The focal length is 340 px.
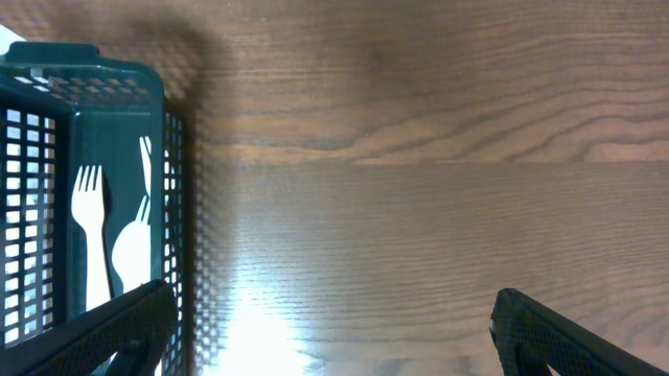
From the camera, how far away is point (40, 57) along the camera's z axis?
211mm

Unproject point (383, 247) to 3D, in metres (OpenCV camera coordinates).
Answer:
(0.048, 0.056, 0.313)

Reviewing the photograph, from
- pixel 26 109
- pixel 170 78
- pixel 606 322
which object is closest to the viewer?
pixel 26 109

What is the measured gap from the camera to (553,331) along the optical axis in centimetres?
7.1

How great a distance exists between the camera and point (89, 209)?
0.289m

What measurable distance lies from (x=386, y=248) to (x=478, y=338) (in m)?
0.124

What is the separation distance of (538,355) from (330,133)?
25.5cm

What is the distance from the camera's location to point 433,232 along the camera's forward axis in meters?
0.316

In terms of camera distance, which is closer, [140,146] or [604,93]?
[140,146]

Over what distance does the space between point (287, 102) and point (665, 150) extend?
36.8 centimetres

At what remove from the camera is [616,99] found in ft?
1.068

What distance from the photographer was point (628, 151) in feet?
1.070

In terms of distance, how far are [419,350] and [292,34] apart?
1.032 ft

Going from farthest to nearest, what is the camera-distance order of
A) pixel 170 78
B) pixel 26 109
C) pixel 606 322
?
pixel 606 322 > pixel 170 78 > pixel 26 109

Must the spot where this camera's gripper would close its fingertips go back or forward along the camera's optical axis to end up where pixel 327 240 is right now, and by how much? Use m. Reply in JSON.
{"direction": "forward", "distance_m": 0.215}

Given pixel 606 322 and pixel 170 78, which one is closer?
pixel 170 78

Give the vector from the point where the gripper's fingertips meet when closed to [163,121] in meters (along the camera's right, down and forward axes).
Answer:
(-0.114, -0.079, 0.134)

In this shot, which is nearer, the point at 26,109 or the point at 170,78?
the point at 26,109

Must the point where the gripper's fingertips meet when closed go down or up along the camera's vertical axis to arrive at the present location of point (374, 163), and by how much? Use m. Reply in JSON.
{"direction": "up", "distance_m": 0.056}

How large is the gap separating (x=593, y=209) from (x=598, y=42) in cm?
16.2

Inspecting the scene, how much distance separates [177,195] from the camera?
0.901ft

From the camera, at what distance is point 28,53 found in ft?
0.693

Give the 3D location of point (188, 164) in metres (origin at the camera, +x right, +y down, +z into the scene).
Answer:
(-0.128, -0.020, 0.304)

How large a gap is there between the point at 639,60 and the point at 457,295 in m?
0.289

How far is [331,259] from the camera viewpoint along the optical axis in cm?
31.0

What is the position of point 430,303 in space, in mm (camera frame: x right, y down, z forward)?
(92, 109, 315)

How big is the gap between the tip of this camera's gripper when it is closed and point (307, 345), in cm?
24.2
